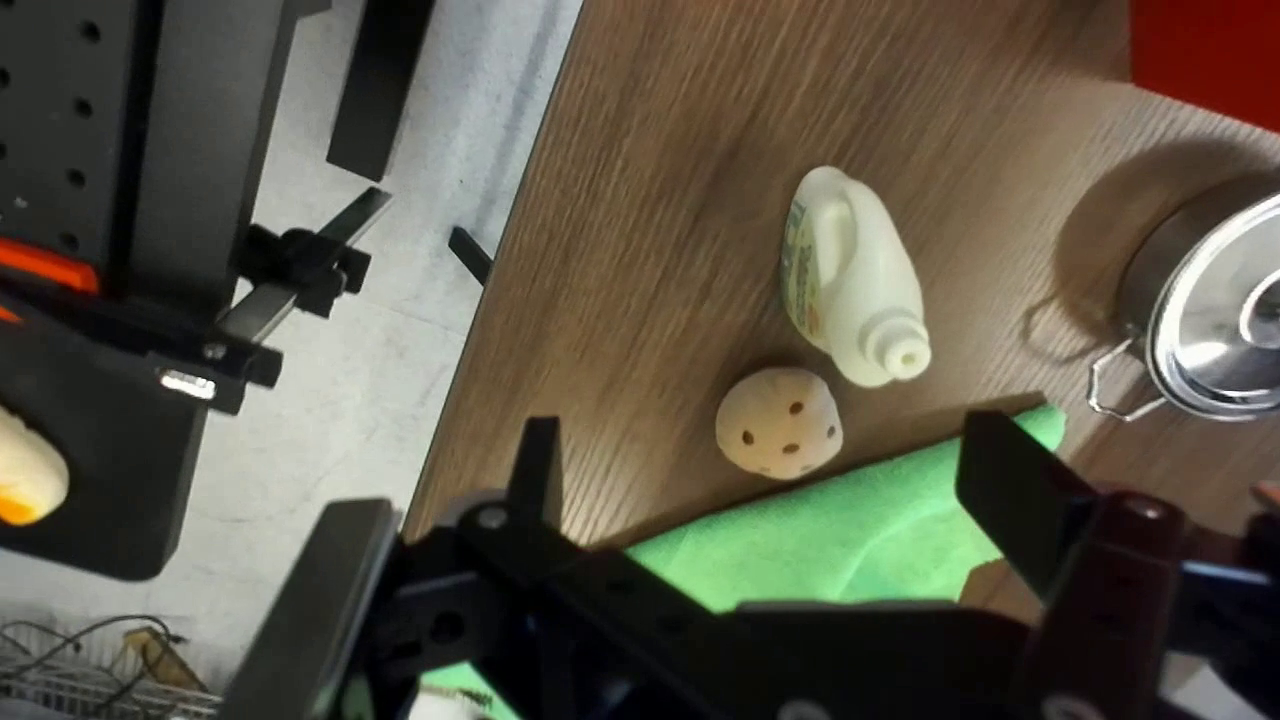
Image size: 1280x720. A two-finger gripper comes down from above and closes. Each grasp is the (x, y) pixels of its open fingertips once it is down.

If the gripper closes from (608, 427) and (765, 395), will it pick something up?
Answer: No

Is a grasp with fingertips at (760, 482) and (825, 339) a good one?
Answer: No

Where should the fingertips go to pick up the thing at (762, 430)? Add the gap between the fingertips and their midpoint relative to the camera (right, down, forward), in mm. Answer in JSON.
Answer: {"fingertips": [[696, 443], [852, 384]], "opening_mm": 72, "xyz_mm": [58, 23, 322]}

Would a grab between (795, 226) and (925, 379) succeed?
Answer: Yes

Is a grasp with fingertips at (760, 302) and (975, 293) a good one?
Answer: Yes

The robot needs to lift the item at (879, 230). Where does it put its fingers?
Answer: [[767, 299], [969, 295]]

